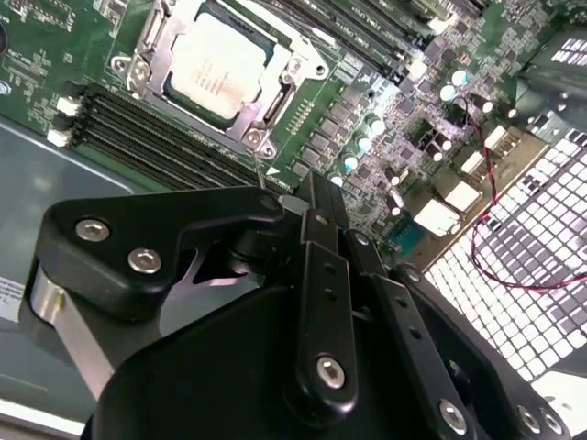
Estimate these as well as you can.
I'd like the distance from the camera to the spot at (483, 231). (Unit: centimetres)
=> 20.0 cm.
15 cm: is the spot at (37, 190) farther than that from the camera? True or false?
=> True
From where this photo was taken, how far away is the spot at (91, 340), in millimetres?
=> 67 mm, roughly.
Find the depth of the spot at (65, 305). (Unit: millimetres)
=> Somewhere near 73 mm.
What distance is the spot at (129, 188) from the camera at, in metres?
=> I'd say 0.230 m.
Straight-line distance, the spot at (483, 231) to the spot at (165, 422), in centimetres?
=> Best guess: 19.4 cm.
